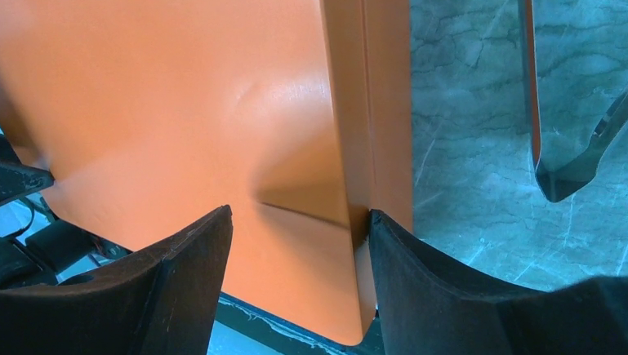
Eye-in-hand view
Figure out whether point x=135, y=317 or the box at x=162, y=99 is nearer the camera.
Point x=135, y=317.

What's the distance to point x=175, y=179 from the camera position?
Roughly 19 cm.

Point x=193, y=321 from the box at x=162, y=99, distance?
Roughly 10 cm.

What depth would a depth sensor at the camera report for point x=361, y=156?
Roughly 13 cm.

